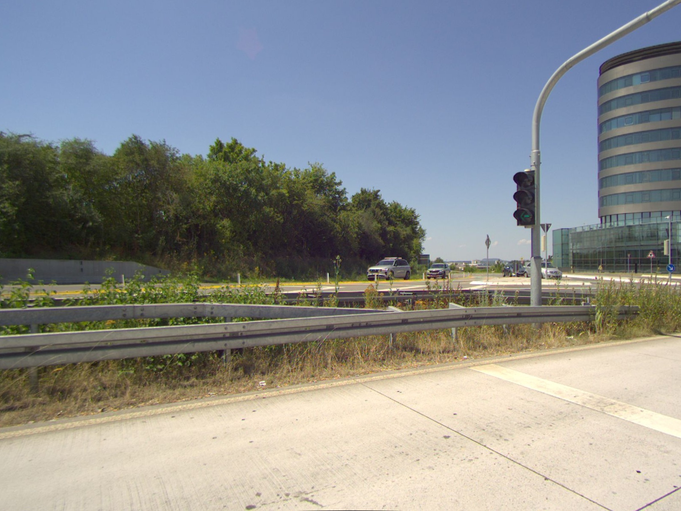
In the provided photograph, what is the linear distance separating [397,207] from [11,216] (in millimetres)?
49939

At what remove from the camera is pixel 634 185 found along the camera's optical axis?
76140 mm

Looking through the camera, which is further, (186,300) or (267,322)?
(186,300)

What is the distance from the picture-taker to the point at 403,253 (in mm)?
68449

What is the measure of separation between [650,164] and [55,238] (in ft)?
295

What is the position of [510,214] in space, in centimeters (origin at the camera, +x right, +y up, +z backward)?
(357, 82, -866)

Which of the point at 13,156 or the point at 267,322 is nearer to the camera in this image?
the point at 267,322

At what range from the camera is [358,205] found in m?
54.6

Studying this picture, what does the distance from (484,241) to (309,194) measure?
16.3 metres

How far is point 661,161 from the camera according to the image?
74.0 metres

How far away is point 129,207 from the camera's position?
81.1 ft

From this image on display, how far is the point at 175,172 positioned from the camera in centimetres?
2572

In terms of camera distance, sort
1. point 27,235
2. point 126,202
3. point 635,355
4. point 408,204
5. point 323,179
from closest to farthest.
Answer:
point 635,355, point 27,235, point 126,202, point 323,179, point 408,204

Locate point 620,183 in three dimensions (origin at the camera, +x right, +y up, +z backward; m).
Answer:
(52.85, 12.99, -77.54)

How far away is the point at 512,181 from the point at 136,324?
295 inches

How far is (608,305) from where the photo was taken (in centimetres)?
847

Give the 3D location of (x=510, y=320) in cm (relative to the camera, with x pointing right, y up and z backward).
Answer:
(339, -125, -823)

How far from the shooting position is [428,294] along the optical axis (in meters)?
8.22

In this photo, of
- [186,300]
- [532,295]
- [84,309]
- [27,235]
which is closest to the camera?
[84,309]

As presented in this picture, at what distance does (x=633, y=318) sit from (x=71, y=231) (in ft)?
80.6

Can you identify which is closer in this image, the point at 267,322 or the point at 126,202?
the point at 267,322

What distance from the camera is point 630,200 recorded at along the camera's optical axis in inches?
3014

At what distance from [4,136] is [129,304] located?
70.0ft
